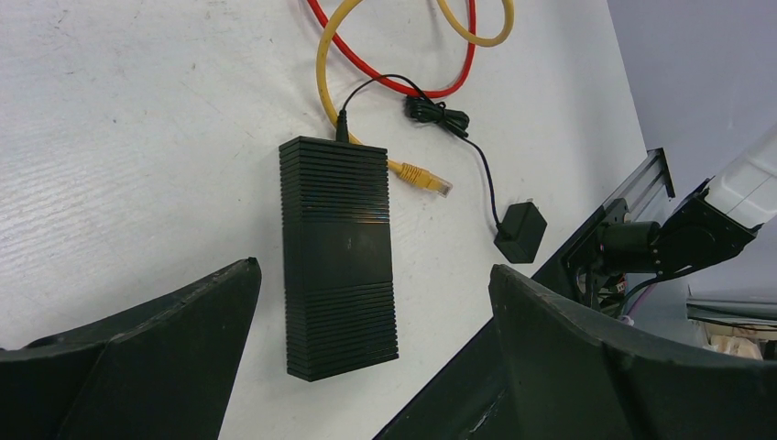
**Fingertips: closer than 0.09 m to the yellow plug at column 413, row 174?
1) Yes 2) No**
2) No

